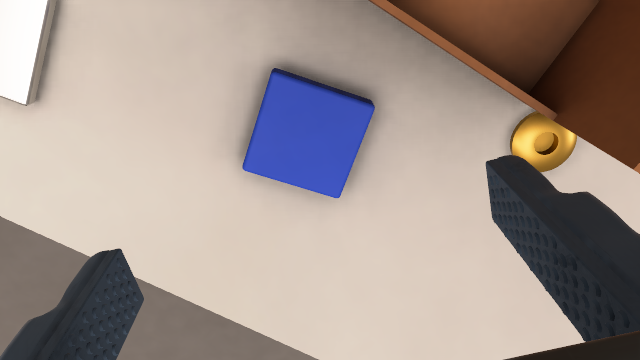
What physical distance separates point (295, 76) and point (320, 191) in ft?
0.185

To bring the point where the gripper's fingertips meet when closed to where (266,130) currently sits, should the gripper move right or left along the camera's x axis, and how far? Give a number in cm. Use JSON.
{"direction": "left", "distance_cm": 2.1}

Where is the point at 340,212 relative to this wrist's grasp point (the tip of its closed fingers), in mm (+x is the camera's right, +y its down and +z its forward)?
(15, 1, 109)

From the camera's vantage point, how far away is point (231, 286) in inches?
10.90

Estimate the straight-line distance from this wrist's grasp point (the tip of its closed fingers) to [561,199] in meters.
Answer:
0.071

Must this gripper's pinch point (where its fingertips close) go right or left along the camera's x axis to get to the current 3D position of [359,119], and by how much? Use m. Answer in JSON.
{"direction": "right", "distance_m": 0.022}

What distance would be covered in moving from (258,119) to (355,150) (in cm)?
4.7

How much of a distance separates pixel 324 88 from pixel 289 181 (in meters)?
0.048

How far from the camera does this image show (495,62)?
0.230 m

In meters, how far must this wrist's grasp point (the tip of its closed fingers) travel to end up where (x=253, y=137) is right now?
0.091

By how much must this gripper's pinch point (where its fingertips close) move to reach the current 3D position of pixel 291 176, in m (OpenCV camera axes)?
(-0.010, -0.018, 0.088)

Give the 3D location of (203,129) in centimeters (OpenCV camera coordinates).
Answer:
(-5.6, -2.4, 24.1)

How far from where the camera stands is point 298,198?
257mm

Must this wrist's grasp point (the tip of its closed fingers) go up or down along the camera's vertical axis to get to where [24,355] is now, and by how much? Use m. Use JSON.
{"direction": "down", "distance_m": 0.023}

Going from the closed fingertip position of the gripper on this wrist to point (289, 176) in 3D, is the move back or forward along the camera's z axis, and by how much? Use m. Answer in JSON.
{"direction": "forward", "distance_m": 0.087}

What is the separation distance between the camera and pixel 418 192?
25.8 centimetres

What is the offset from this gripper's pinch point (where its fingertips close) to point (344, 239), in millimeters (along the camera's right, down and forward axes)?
(17, 16, 116)

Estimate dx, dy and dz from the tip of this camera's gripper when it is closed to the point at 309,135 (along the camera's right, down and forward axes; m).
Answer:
(-0.001, -0.037, 0.080)

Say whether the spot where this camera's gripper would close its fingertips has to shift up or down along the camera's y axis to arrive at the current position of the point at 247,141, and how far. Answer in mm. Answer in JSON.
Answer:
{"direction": "up", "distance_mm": 35}

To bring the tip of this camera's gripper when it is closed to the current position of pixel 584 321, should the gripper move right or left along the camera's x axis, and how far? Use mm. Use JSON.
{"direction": "right", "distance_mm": 56}
